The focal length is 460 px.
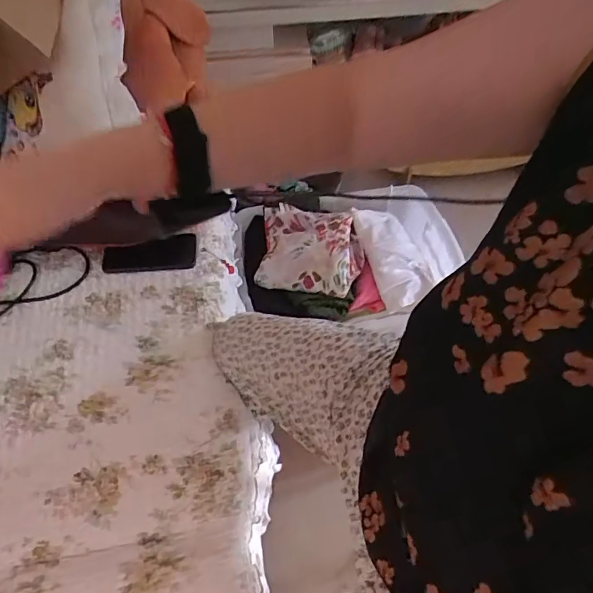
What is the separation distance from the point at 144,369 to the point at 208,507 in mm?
234

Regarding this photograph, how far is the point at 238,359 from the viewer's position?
0.711 m

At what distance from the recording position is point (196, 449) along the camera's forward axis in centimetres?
66.9

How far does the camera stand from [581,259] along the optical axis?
8.36 inches

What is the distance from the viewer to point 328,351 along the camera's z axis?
0.628 m

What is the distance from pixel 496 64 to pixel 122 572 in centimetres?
67.8

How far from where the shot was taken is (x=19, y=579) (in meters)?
0.578

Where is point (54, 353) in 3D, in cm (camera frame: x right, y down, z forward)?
(-39.5, 9.2, 74.7)

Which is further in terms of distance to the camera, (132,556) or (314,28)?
(314,28)

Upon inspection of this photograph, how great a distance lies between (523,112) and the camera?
0.324 metres

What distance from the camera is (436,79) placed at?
329mm

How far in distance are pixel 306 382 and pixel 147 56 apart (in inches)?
25.82

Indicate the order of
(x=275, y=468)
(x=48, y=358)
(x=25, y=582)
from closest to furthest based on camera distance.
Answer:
1. (x=25, y=582)
2. (x=48, y=358)
3. (x=275, y=468)

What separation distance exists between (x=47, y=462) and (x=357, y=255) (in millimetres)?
685

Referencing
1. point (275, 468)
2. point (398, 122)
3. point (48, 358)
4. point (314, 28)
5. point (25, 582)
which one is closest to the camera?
point (398, 122)

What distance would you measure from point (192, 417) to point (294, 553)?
468 mm

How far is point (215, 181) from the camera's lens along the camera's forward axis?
1.223 feet

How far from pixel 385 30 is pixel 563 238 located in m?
1.958

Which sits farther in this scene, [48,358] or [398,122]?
[48,358]

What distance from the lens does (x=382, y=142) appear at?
1.213 feet

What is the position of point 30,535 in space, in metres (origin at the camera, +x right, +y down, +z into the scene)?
(-0.353, 0.316, 0.607)

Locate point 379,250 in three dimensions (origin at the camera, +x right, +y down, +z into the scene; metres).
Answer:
(0.181, -0.101, 0.999)
